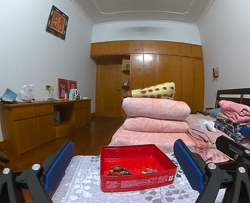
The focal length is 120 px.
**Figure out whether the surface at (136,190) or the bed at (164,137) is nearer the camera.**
Of the bed at (164,137) and the surface at (136,190), the camera is closer to the surface at (136,190).

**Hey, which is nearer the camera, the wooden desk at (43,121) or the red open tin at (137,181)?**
Between the wooden desk at (43,121) and the red open tin at (137,181), the one more in the foreground is the red open tin.

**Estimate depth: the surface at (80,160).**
The camera's distance to the surface at (80,160) comes out to 0.47 m.

